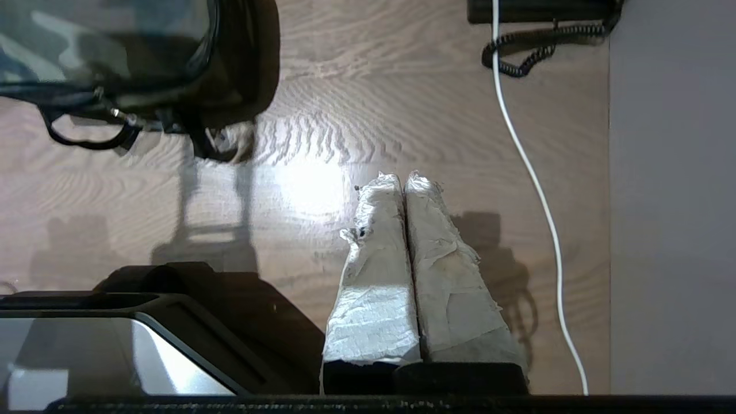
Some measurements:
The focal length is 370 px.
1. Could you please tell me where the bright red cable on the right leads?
Sorry, the cable there is white, not red; it runs from the top edge down towards the bottom right.
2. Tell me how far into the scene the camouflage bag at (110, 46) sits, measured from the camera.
40.8 cm
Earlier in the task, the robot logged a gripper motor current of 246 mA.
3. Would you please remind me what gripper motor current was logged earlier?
The gripper motor current logged earlier was 246 mA.
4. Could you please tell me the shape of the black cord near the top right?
Coiled, like a spring
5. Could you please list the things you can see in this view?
I can see a camouflage-patterned bag, a white cable, a coiled black cord, two gripper fingers wrapped in worn whitish material, and a black and silver object on a shiny wood-grain surface.
